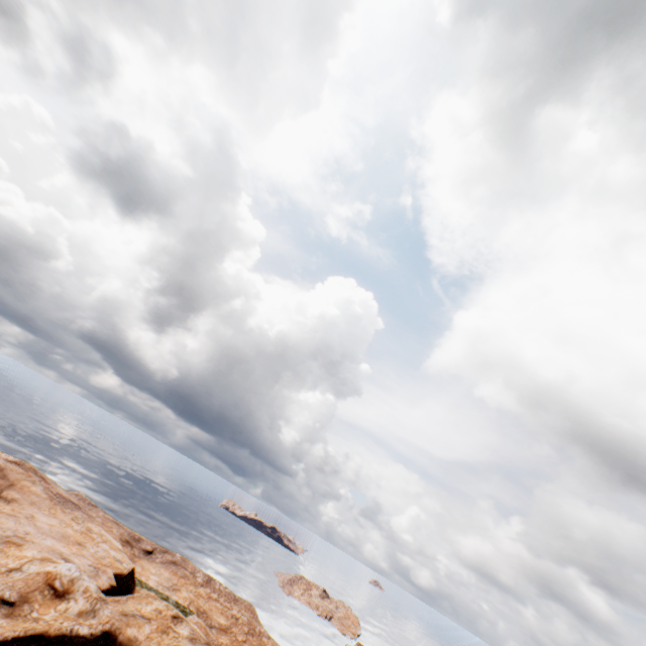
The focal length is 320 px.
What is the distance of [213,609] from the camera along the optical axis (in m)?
37.7

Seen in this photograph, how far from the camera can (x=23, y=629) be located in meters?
15.7

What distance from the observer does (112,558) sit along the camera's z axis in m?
28.5

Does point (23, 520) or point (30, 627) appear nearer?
point (30, 627)

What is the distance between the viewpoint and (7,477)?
1095 inches

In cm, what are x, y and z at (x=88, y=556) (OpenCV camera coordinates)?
(-1913, 1905, 2633)

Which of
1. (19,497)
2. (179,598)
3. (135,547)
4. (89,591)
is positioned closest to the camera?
(89,591)

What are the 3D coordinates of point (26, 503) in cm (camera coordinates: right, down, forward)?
(-2502, 1522, 2728)

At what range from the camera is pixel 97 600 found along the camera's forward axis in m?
19.8

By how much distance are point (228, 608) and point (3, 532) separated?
29515 millimetres

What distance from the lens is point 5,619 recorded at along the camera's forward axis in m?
16.2

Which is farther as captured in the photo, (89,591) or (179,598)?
(179,598)

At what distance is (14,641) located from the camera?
15234 millimetres

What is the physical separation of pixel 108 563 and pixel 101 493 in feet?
216

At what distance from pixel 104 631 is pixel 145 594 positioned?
6068mm

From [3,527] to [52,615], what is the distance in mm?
8725

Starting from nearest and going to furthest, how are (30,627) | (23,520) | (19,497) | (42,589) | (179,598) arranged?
(30,627) → (42,589) → (23,520) → (19,497) → (179,598)

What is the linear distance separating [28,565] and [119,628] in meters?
7.41

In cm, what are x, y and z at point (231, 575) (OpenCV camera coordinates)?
(-2165, 5993, 7656)

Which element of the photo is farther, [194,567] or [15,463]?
[194,567]

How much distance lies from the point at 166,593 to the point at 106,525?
9643mm

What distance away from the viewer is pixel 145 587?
31672 mm

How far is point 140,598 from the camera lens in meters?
23.3
